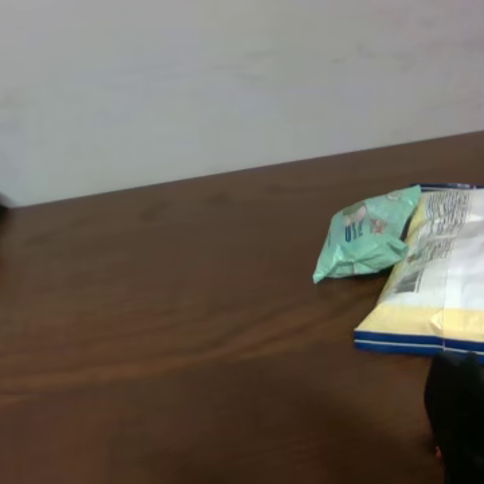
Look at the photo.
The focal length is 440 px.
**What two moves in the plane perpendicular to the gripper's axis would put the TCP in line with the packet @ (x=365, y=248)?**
right by 141 millimeters and down by 87 millimeters

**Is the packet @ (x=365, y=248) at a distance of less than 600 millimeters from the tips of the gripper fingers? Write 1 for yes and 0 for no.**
1

